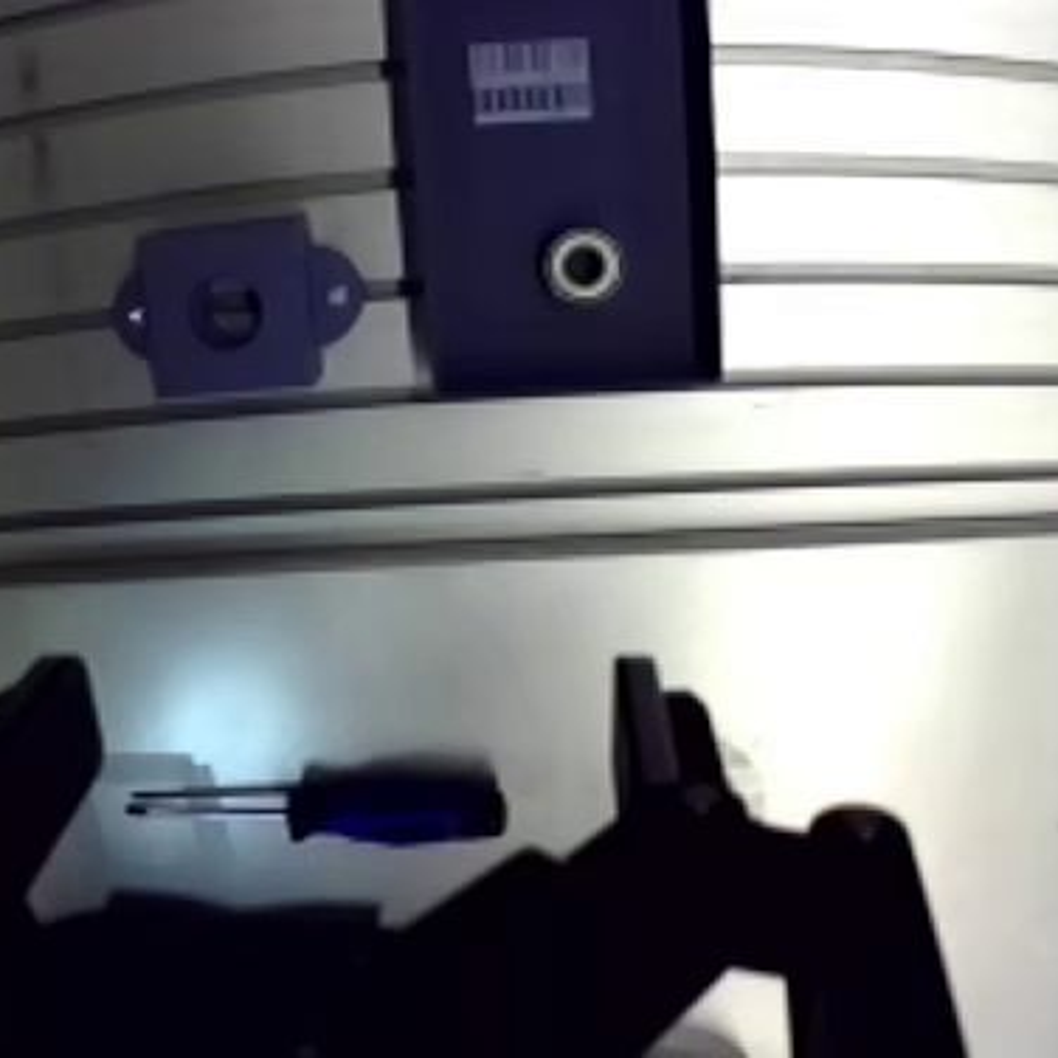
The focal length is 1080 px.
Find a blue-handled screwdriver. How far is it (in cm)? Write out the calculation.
Location: (355, 808)
Edges: (315, 763), (315, 837)
Size in the image = 837 - 763 = 74 px
Physical size ≈ 3.9 cm
Depth = focal length * physical size / size in the image = 1080 * 3.9 / 74 = 56.9 cm
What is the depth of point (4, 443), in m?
0.498
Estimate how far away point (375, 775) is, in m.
0.557
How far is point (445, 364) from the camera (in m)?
0.478
